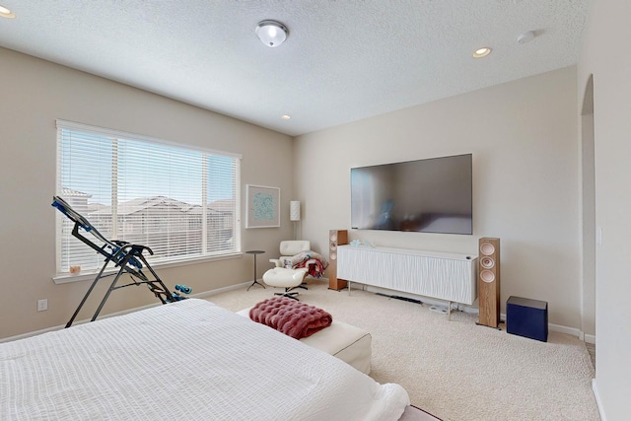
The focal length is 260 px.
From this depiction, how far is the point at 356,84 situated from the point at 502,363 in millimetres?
3250

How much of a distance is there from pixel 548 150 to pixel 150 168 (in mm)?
4934

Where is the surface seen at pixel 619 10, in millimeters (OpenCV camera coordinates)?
(1494, -983, 1293)

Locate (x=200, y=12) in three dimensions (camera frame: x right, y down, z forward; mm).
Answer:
(-912, -1573, 2090)

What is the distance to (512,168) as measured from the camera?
3174mm

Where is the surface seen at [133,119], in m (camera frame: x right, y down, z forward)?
(-2.36, -1.18, 3.42)

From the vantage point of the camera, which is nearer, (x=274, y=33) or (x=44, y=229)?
(x=274, y=33)

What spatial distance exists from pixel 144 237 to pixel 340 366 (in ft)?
11.2

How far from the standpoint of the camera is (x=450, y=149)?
3.61 meters

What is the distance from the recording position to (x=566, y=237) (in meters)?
2.85

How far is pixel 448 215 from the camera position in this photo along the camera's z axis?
138 inches

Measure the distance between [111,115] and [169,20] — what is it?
5.66 feet

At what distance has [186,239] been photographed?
13.1 ft

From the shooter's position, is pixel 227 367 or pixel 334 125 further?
pixel 334 125

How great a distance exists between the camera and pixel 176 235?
3873mm

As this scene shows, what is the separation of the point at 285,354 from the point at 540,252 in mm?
3232

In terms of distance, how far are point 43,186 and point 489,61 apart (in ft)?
16.0

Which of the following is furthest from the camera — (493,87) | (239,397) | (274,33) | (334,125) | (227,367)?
(334,125)

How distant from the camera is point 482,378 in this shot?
207cm

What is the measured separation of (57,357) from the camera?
125 centimetres

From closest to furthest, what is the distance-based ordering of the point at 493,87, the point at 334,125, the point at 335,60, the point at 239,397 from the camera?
the point at 239,397 < the point at 335,60 < the point at 493,87 < the point at 334,125

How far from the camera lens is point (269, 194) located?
16.6 feet

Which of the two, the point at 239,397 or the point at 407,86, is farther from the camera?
the point at 407,86
